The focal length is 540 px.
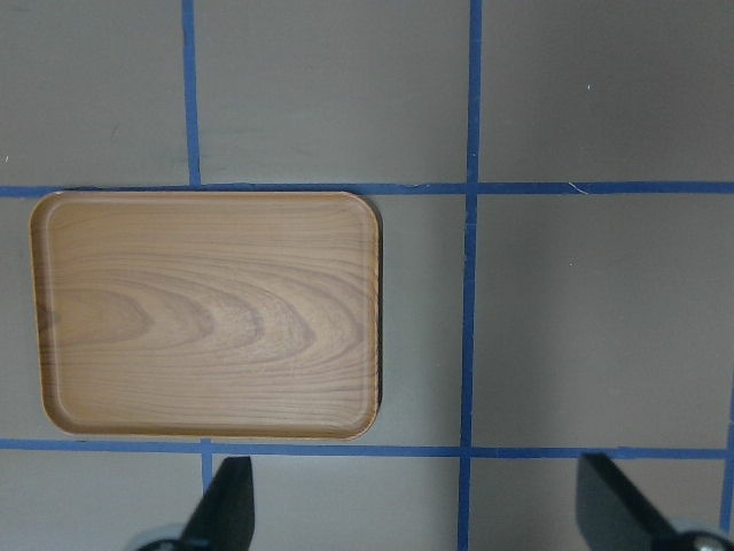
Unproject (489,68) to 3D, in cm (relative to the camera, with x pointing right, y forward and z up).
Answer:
(9.5, 45.0, 17.3)

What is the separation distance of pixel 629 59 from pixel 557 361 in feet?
0.866

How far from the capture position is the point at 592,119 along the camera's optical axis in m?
0.453

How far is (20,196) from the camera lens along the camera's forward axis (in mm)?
480

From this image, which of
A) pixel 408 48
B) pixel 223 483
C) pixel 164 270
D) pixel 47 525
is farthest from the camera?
pixel 47 525

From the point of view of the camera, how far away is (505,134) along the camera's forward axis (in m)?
0.458

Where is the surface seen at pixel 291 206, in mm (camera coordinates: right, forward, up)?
(-74, 471, 60)

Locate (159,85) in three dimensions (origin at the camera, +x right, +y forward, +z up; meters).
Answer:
(-0.186, 0.462, 0.163)

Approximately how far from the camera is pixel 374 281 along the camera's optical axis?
0.475 meters

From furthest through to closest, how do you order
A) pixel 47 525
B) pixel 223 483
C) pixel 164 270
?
1. pixel 47 525
2. pixel 164 270
3. pixel 223 483

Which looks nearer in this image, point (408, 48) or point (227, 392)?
point (408, 48)

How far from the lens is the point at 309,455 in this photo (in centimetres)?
50.3

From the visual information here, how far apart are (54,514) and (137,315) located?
0.730 feet

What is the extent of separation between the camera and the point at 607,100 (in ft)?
1.478

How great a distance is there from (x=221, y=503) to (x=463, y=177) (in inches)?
15.24

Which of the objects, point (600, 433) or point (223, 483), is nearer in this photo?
point (223, 483)

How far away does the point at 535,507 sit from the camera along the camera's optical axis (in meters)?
0.503

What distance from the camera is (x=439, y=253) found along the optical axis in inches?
18.65

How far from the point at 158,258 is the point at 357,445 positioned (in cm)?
24.9

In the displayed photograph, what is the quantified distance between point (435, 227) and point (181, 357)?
25.9 cm

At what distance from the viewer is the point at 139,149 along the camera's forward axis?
18.52 inches

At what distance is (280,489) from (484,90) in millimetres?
407

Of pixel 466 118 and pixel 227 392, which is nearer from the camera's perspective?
pixel 466 118
